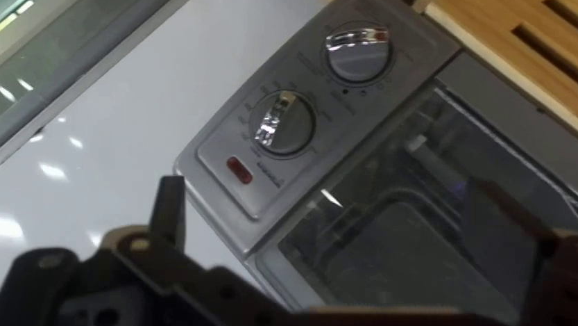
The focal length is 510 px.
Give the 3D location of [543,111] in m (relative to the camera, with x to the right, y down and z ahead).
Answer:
(0.145, -0.030, 0.310)

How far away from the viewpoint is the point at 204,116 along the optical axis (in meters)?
0.594

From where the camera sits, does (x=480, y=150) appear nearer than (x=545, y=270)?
No

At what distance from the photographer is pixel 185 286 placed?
93mm

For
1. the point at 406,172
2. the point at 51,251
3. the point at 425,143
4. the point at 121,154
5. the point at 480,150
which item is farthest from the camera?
the point at 121,154

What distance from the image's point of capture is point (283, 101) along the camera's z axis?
0.321m

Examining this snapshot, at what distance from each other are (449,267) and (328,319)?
0.456m

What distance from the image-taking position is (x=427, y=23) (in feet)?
1.049

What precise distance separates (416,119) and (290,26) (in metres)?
0.311

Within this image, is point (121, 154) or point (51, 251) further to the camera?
point (121, 154)

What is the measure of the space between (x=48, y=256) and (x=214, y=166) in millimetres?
230

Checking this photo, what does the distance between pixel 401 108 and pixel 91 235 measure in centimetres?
41.4

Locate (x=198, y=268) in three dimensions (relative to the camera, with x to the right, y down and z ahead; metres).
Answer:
(-0.018, 0.021, 0.100)

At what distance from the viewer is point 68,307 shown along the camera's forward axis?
0.315 feet

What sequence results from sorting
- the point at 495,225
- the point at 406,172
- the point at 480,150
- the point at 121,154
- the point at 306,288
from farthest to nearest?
the point at 121,154 → the point at 406,172 → the point at 480,150 → the point at 306,288 → the point at 495,225

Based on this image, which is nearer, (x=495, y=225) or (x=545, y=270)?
(x=545, y=270)

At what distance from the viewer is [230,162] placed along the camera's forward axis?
0.329 m

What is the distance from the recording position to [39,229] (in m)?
0.581

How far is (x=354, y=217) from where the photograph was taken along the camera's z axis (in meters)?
0.521

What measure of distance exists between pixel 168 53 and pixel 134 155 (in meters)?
0.131

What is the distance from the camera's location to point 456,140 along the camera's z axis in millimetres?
367

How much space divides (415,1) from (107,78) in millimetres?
377

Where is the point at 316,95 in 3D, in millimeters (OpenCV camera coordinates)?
(17, -42, 322)
